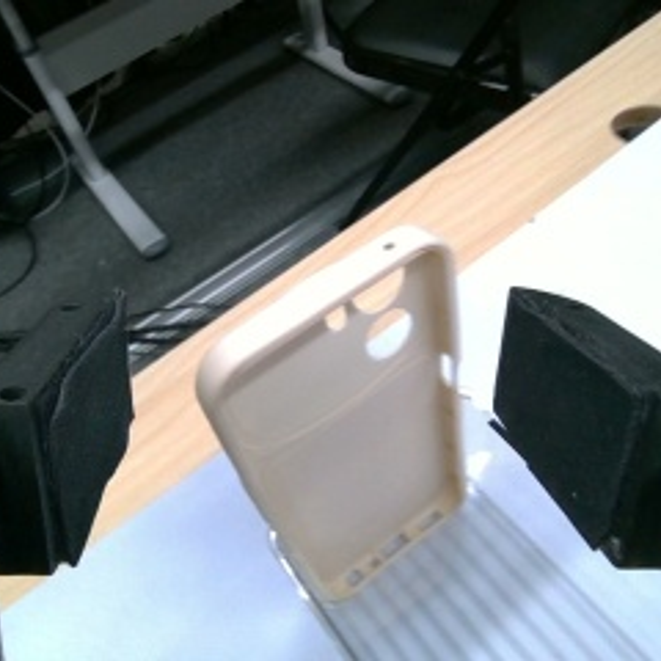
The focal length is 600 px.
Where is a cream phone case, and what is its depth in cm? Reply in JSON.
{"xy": [329, 378], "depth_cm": 18.6}
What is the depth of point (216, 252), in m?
1.353
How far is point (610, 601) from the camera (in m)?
0.244
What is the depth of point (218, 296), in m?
1.271
